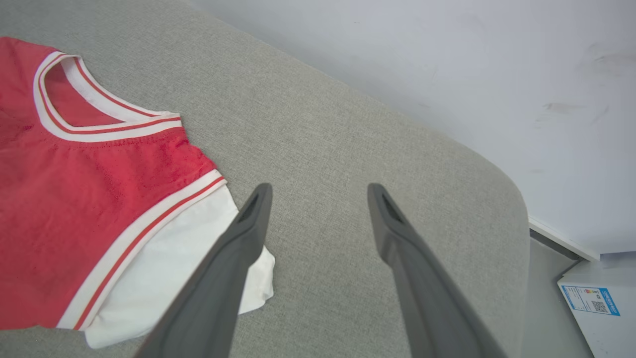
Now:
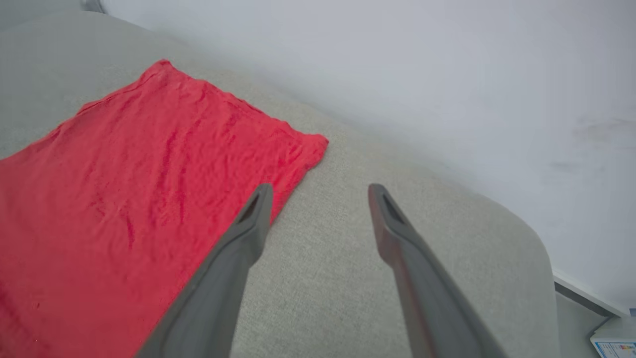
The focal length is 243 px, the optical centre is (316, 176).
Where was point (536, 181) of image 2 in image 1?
[525, 125]
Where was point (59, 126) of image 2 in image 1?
out of view
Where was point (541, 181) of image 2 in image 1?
[531, 125]
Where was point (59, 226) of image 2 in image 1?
out of view
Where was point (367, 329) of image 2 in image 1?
[297, 317]
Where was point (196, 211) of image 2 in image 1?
[74, 184]
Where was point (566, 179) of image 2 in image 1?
[560, 122]
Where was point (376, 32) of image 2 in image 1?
out of view
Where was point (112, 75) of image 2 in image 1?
out of view
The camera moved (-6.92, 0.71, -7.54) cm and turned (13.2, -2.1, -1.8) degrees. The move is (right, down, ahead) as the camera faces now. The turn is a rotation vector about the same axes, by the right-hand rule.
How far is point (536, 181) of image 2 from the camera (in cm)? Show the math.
Match in image 1: (525, 125)
Lens distortion: too large to triangulate
Estimated depth ≈ 49.9 cm
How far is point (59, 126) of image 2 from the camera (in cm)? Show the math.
Match in image 1: out of view, so can't triangulate
Estimated depth ≈ 31.8 cm
